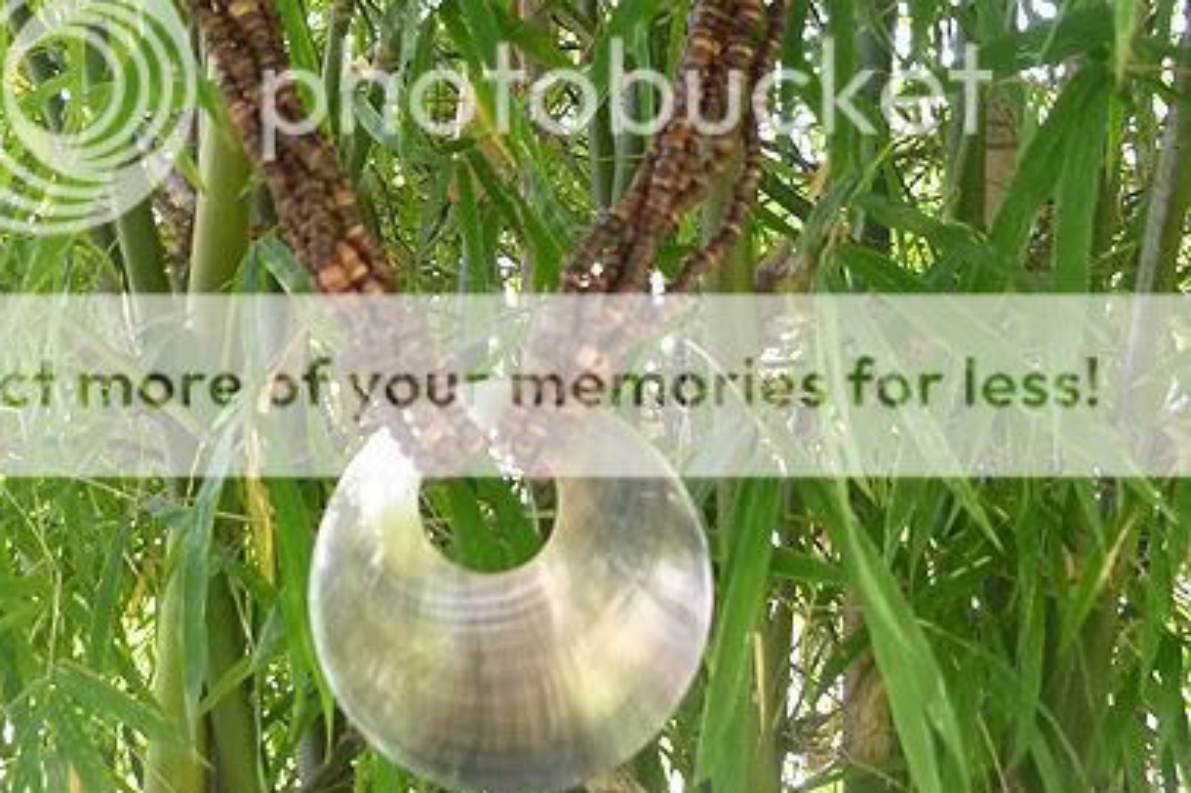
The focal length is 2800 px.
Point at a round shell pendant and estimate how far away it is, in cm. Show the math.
Pixel: (516, 627)
Edge pixels: (317, 654), (712, 589)
Apparent span = √((712 − 317)² + (654 − 589)²) = 400 px
Actual span ≈ 7.1 cm
Distance = focal length × actual span ÷ apparent span = 2800 × 7.1 ÷ 400 = 49.7 cm
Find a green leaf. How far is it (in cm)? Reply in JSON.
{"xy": [738, 651], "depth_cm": 55.6}
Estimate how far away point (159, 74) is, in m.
0.623
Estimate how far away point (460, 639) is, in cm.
49.7
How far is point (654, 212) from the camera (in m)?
0.515
